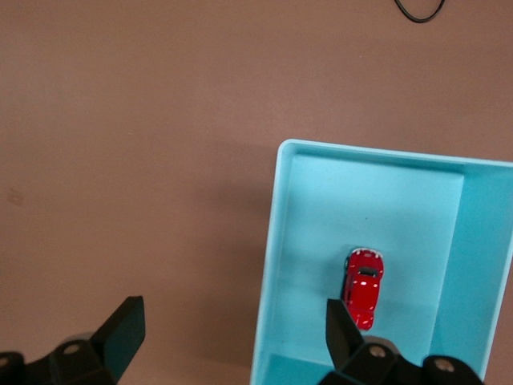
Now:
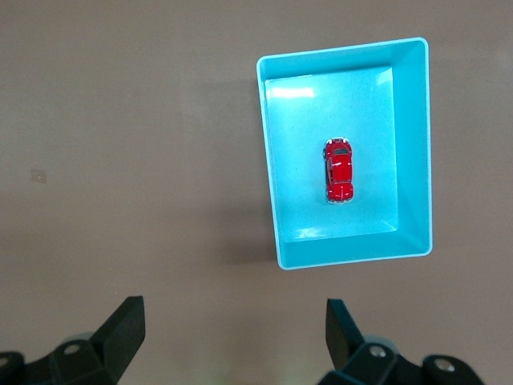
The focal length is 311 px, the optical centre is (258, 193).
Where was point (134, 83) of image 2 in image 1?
[139, 120]
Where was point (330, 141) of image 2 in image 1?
[358, 251]
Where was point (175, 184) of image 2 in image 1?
[158, 247]
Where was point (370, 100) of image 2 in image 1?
[424, 211]
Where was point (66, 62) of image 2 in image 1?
[73, 79]
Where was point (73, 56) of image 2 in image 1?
[81, 75]
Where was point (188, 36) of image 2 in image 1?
[214, 80]
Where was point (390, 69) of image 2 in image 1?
[461, 179]
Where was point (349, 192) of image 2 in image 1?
[368, 321]
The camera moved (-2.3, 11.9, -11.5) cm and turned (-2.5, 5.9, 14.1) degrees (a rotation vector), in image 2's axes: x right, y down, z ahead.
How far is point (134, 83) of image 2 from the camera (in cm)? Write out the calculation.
Match in image 1: (139, 120)
Lens distortion: small
Corrected for the turn = (139, 120) rotated by (2.5, -5.9, -14.1) degrees = (82, 139)
Disparity in y = 139 - 83 = 56 px
Pixels from centre = 139 - 193 = -54 px
Depth = (focal length * move down - pixels from centre * move ahead) / disparity = (311 * 11.9 - (-54) * (-11.5)) / 56 = (3700.9 - 621) / 56 = 3079.9 / 56 = 55.0 cm
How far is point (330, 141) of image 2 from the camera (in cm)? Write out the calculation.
Match in image 1: (358, 251)
Lens distortion: small
Corrected for the turn = (358, 251) rotated by (2.5, -5.9, -14.1) degrees = (333, 214)
Disparity in y = 214 - 141 = 73 px
Pixels from centre = 214 - 193 = 21 px
Depth = (focal length * move down - pixels from centre * move ahead) / disparity = (311 * 11.9 - 21 * (-11.5)) / 73 = (3700.9 - (-241.5)) / 73 = 3942.4 / 73 = 54.0 cm
